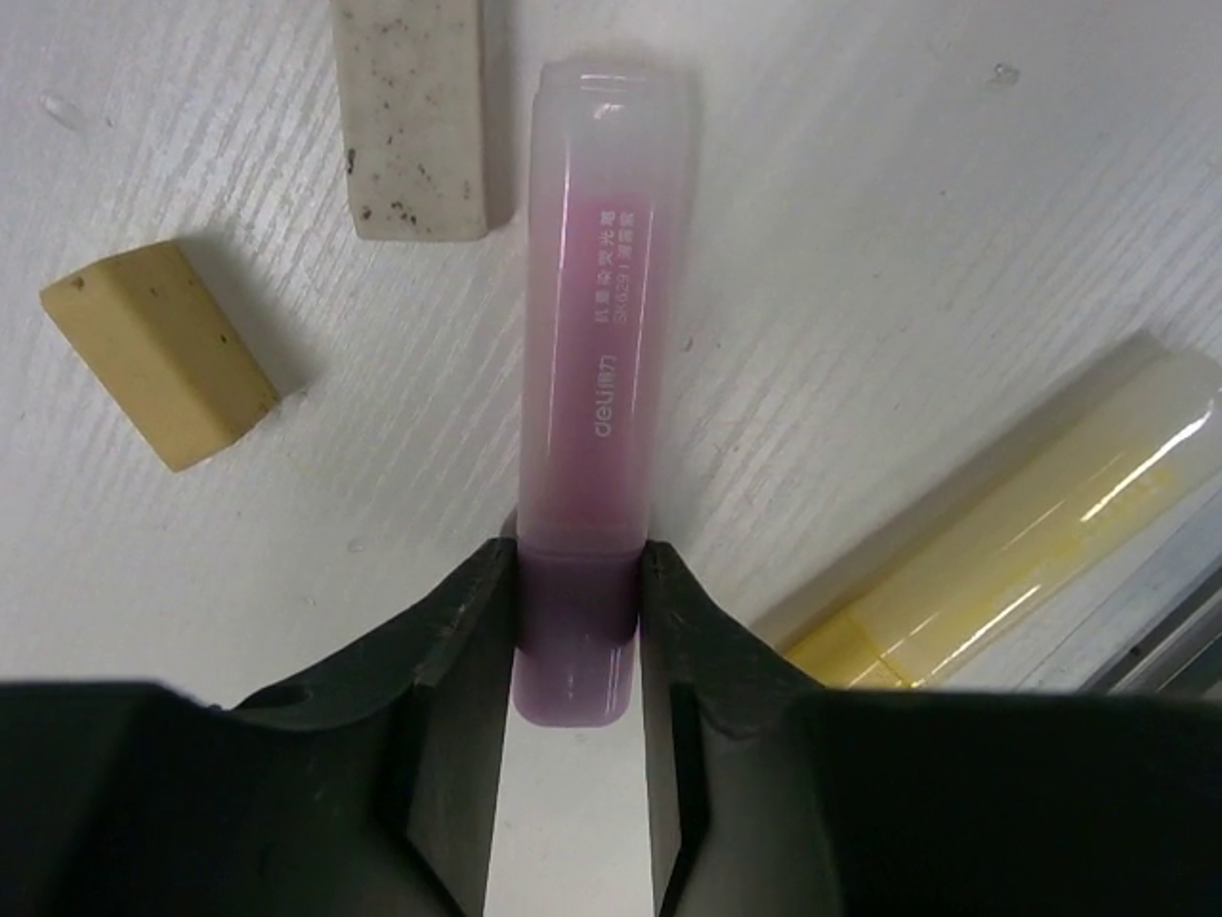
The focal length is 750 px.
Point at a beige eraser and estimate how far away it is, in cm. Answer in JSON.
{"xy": [142, 319], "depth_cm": 10.7}
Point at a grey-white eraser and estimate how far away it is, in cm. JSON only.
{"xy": [409, 62], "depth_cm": 10.4}
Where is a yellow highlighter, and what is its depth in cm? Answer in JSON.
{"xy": [1142, 449], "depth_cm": 13.8}
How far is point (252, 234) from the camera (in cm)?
12.1
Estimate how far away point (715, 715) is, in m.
0.064
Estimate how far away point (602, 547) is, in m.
0.130
